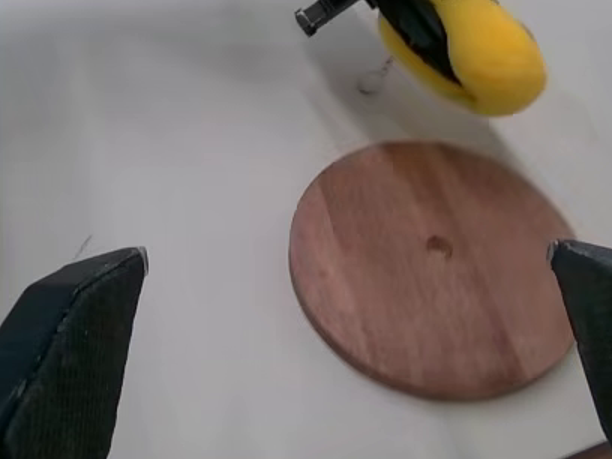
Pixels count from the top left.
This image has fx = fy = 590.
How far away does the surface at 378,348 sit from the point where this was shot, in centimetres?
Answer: 25.1 centimeters
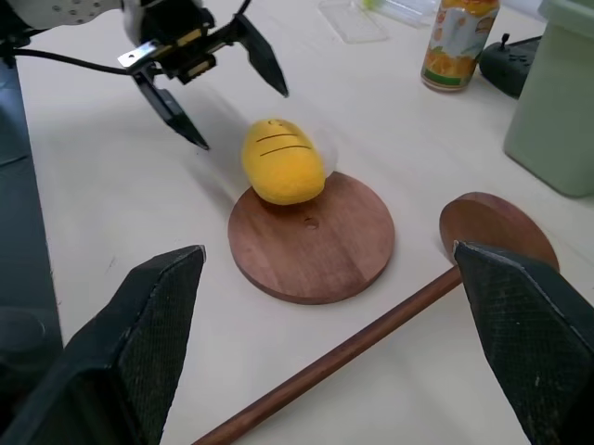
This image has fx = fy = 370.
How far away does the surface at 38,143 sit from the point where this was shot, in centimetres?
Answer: 39.0 centimeters
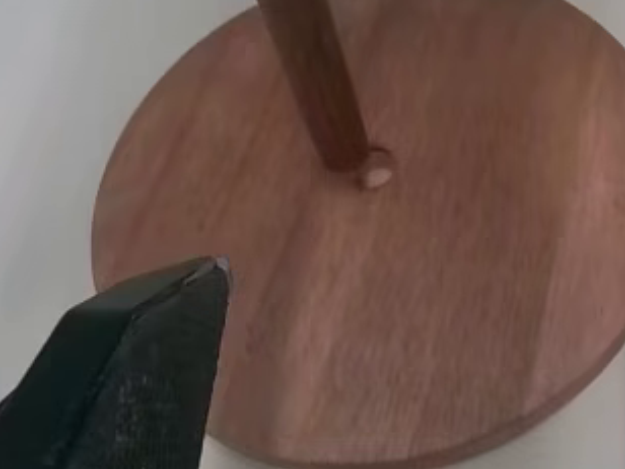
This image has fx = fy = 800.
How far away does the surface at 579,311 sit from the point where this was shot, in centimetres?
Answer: 16.1 centimeters
